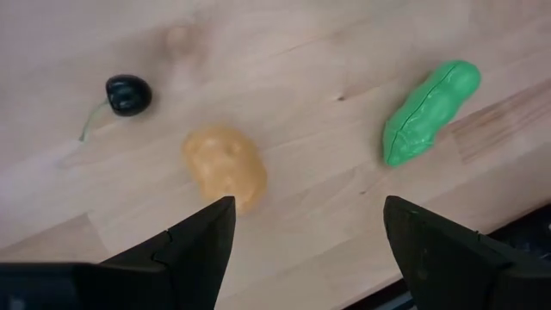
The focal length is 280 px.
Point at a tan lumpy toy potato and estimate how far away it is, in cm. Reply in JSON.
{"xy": [220, 153], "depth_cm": 14.7}
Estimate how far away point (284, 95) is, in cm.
18.5
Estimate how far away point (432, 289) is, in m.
0.068
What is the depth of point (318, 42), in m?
0.188
